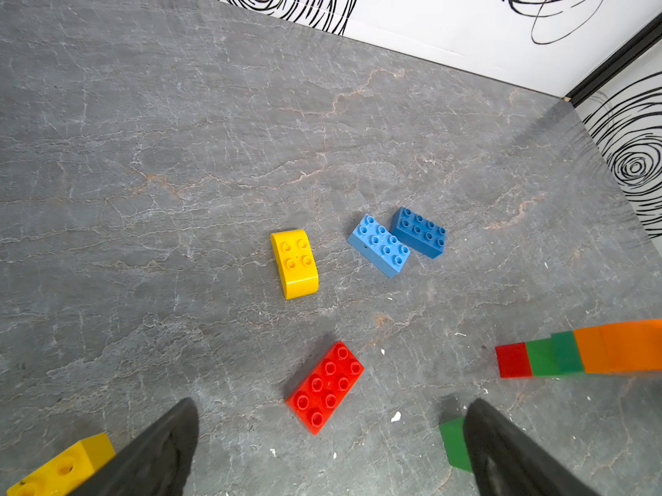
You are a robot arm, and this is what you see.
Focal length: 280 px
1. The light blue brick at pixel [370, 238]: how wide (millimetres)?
35 millimetres
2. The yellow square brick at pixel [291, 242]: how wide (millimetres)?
34 millimetres
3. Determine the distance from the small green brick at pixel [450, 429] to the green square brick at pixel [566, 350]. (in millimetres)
121 millimetres
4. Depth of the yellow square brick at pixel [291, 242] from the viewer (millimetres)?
264 millimetres
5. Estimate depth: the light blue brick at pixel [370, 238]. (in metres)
0.296 metres
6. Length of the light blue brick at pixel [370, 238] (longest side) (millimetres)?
63 millimetres
